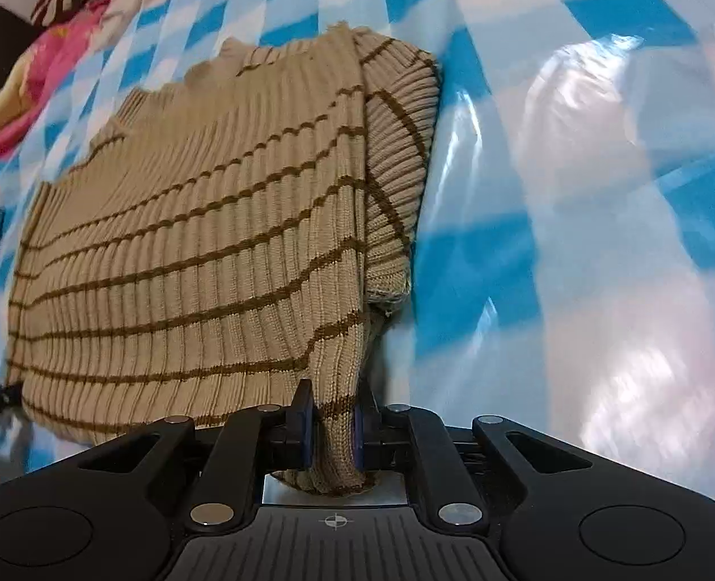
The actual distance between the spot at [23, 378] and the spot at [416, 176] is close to 0.339 m.
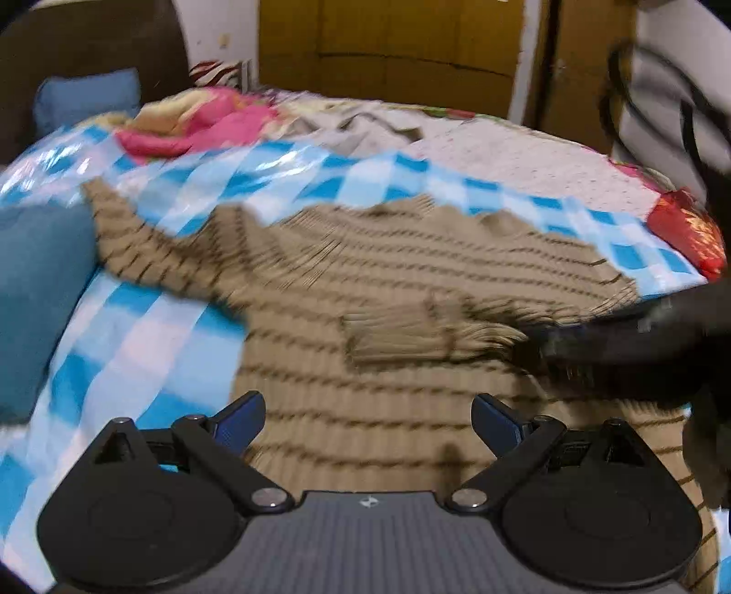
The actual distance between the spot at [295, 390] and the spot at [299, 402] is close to 0.009 m.
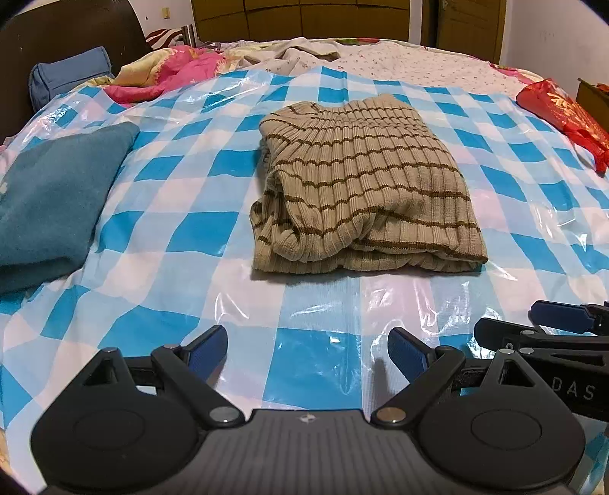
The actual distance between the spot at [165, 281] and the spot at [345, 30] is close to 2.322 m.
